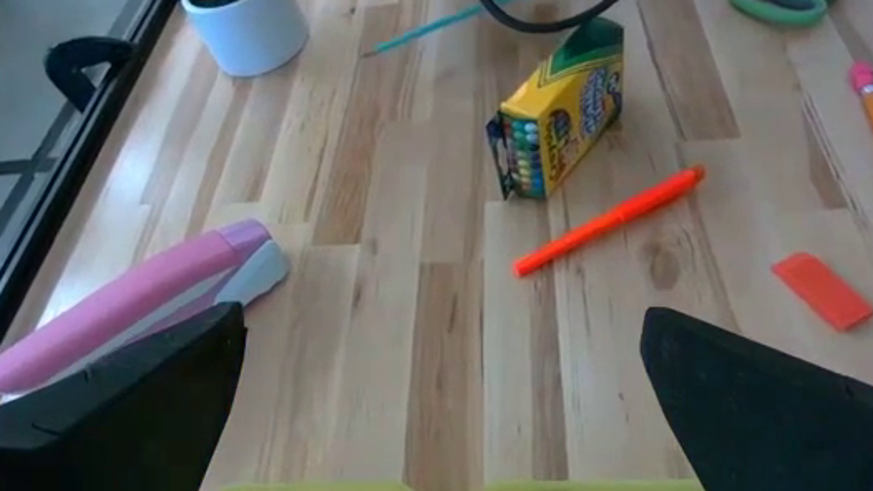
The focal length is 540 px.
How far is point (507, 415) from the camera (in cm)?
30.6
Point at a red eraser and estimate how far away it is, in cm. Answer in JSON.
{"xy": [824, 287], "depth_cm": 30.8}
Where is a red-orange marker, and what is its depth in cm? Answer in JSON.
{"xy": [608, 221], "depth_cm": 35.3}
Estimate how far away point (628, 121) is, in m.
0.408
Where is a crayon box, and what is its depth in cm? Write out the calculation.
Pixel: (556, 110)
Edge pixels: (498, 180), (623, 38)
Size in the image = √((623 − 498)² + (180 − 38)²) = 189 px
True size ≈ 12.5 cm
Distance = focal length × true size ÷ size in the image = 540 × 12.5 ÷ 189 = 35.7 cm
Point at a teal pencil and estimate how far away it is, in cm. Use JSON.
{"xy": [432, 27], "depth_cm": 52.0}
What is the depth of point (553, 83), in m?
0.335
